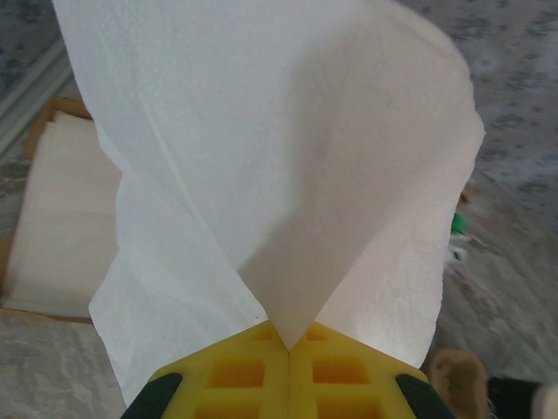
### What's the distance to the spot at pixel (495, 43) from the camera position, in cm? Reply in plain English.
From the lens, the spot at pixel (495, 43) is about 45.5 cm away.

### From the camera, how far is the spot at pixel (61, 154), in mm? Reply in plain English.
In this image, the depth of the spot at pixel (61, 154) is roughly 359 mm.

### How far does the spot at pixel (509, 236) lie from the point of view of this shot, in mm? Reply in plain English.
From where the picture was taken, the spot at pixel (509, 236) is about 653 mm away.

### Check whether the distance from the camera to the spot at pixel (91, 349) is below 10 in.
No.

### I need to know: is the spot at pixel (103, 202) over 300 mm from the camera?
Yes.

